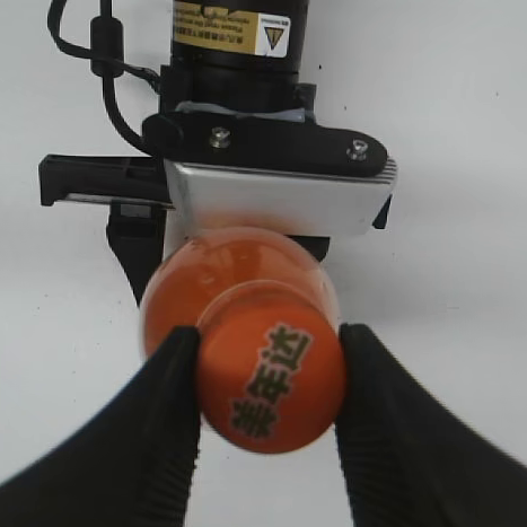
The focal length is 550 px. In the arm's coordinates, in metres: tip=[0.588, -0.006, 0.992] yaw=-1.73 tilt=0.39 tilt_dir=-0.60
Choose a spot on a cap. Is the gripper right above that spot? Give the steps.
Cap: at (271, 385)
Going straight down, the gripper lands at: (271, 366)
Error right in the image: about -0.003 m
Error up in the image: about 0.002 m
Image right, in the arm's axes = (cos(yaw), sin(yaw)) = (cos(-1.73), sin(-1.73)) = (-0.159, -0.987)
Image up, in the arm's axes = (-sin(yaw), cos(yaw)) = (0.987, -0.159)
Move = error right * image right + error up * image up = -0.003 * (-0.159, -0.987) + 0.002 * (0.987, -0.159) = (0.002, 0.003) m
New position = tip + move = (0.588, -0.006) + (0.002, 0.003) = (0.590, -0.003) m
Length of the move = sqrt(0.002^2 + 0.003^2) = 0.004 m
Lined up (within 0.02 m)? 0.004 < 0.02, so yes
